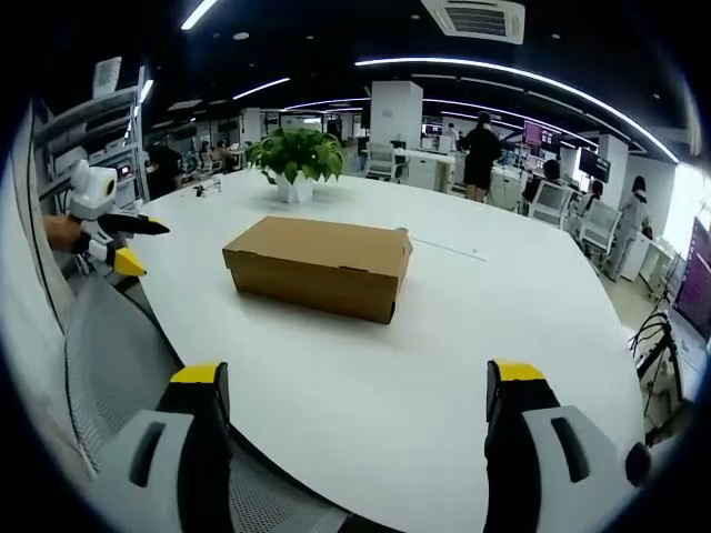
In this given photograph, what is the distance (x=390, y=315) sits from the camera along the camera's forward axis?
346 mm

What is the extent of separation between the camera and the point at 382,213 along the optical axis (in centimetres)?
77.7

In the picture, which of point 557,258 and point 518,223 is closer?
point 557,258

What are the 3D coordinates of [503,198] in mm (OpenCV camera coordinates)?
(1913, -835, 2517)

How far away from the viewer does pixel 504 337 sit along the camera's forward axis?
1.031 ft

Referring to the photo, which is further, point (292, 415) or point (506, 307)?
point (506, 307)

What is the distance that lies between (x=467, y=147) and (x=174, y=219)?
294.1cm

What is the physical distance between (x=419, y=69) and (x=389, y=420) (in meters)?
5.72

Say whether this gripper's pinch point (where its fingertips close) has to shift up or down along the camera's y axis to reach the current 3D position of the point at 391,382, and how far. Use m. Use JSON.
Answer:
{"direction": "down", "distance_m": 0.094}

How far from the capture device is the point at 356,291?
33.0 centimetres

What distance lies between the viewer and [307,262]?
324 millimetres

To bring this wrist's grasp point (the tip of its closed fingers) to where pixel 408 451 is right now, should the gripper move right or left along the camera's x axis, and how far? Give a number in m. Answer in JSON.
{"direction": "right", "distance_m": 0.043}

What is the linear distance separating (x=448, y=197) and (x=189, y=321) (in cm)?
108.9

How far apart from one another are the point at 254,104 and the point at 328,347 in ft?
24.39

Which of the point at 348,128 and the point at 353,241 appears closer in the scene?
the point at 353,241

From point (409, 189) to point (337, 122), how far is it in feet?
17.88

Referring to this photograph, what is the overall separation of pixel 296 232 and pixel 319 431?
321mm

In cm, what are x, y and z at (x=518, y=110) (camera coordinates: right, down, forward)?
(430.6, -404.6, 408.8)

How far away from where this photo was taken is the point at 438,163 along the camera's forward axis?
292.2cm

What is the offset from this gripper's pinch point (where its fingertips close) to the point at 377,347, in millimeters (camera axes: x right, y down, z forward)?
(18, 63, 184)

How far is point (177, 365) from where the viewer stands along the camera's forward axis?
0.823 ft

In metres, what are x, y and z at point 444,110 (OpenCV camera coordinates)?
(2.433, -4.174, 5.092)

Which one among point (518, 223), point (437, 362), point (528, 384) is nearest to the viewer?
point (528, 384)

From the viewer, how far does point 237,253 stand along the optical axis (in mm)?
355

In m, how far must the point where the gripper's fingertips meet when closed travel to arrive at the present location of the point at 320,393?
0.17

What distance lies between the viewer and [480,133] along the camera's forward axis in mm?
2166

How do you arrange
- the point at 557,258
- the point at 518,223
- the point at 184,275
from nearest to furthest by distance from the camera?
the point at 184,275
the point at 557,258
the point at 518,223
